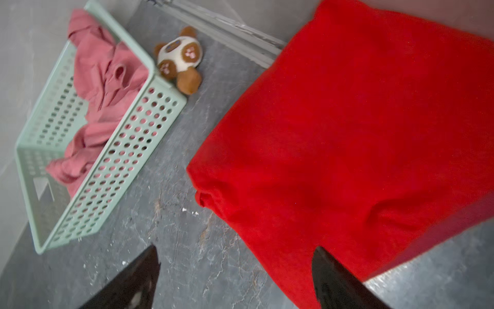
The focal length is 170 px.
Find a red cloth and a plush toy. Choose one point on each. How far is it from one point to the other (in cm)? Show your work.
Red cloth: pixel (349, 151), depth ~ 15.4 cm
Plush toy: pixel (179, 55), depth ~ 26.3 cm
Offset across the image ~ 23.4 cm
Depth offset = 26.3 - 15.4 = 10.9 cm
Distance = sqrt(offset across the image**2 + depth offset**2) = sqrt(23.4**2 + 10.9**2) = 25.8 cm
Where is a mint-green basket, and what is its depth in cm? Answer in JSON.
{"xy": [64, 219], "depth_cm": 26.6}
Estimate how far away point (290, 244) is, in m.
0.170
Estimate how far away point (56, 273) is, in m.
0.394
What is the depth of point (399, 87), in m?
0.146
